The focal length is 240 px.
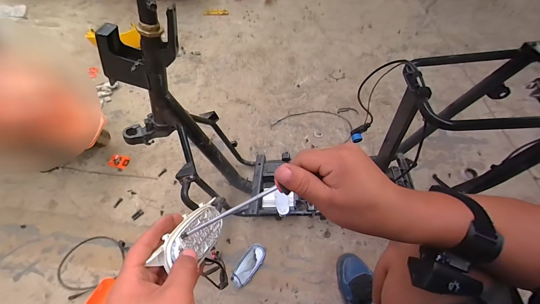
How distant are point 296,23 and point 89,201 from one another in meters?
1.379

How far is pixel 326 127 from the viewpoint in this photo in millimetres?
1037

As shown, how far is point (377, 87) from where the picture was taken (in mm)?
1219

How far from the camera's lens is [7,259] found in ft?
2.430

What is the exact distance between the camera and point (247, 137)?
39.02 inches

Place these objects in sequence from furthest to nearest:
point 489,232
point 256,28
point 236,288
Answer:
1. point 256,28
2. point 236,288
3. point 489,232

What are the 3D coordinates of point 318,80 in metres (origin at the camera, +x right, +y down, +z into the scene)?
(0.243, -0.358, 1.190)

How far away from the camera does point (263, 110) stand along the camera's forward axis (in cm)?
107.5

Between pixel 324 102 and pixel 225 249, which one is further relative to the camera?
pixel 324 102

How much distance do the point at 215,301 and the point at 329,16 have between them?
5.176ft

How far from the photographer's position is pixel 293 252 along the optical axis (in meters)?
0.750

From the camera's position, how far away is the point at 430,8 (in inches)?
62.05

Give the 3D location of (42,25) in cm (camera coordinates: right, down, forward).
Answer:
(-134.0, -74.8, 140.7)

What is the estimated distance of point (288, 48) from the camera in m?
1.293

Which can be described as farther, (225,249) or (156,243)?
(225,249)

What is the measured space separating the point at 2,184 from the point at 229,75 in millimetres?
980

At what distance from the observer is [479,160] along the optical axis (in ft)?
3.484

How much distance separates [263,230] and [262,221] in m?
0.028

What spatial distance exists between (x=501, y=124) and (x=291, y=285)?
0.632 m

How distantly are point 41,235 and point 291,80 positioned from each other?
112.8cm

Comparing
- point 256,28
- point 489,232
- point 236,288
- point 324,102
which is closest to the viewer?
point 489,232

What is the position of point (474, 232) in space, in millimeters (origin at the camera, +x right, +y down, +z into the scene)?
(199, 78, 232)

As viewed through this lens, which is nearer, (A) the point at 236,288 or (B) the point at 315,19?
(A) the point at 236,288
